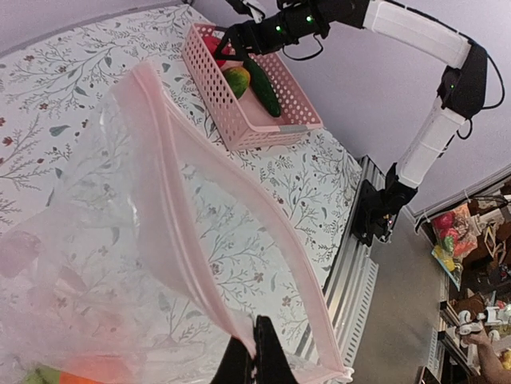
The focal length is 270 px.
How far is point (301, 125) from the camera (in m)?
0.494
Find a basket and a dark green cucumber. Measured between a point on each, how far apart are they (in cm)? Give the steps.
Basket: pixel (245, 126), depth ≈ 42.7 cm
Dark green cucumber: pixel (259, 82), depth ≈ 58.5 cm
Difference in the image plane ≈ 14.3 cm
Depth difference = 58.5 - 42.7 = 15.8 cm
Total distance = sqrt(difference in the image plane^2 + depth difference^2) = sqrt(14.3^2 + 15.8^2) = 21.3 cm
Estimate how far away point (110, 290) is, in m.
0.285
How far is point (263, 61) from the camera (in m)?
0.618
